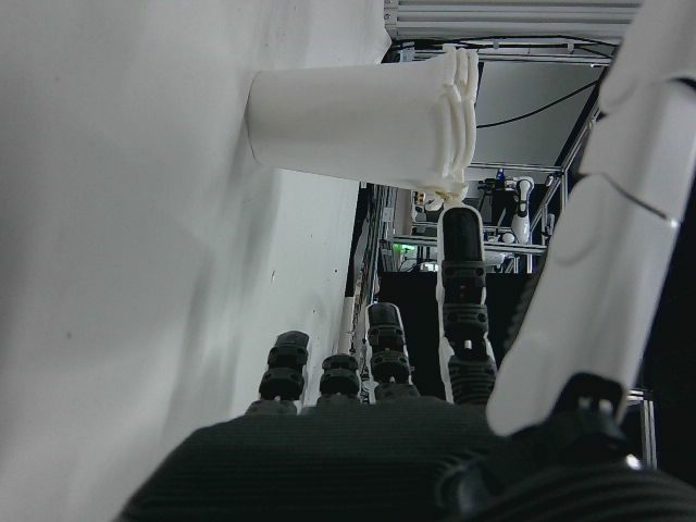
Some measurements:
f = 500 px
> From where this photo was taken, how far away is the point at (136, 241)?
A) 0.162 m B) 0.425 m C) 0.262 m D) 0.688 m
A
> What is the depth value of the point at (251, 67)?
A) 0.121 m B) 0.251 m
B
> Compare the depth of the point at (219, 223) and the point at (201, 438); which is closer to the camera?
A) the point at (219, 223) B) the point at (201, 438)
B
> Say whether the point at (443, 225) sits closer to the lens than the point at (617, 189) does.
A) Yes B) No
B
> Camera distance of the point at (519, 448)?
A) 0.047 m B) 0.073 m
B
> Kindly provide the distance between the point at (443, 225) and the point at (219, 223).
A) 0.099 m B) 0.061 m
A
